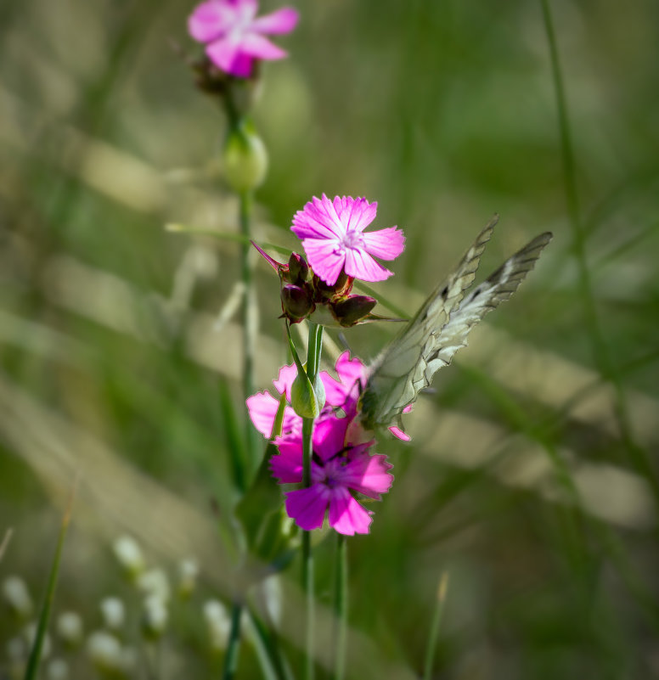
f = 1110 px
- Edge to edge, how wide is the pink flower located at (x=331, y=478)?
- 2.2 cm.
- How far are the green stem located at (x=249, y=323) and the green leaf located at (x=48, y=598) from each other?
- 7.9 cm.
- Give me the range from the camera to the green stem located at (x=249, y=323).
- 25.6 cm.
